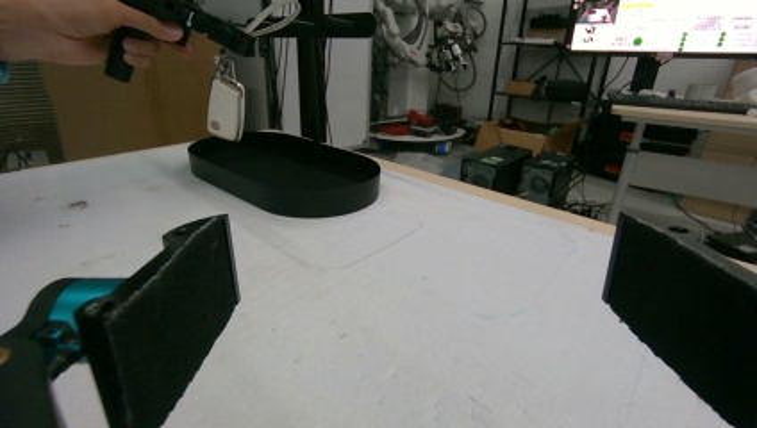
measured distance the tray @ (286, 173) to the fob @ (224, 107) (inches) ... 5
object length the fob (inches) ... 3
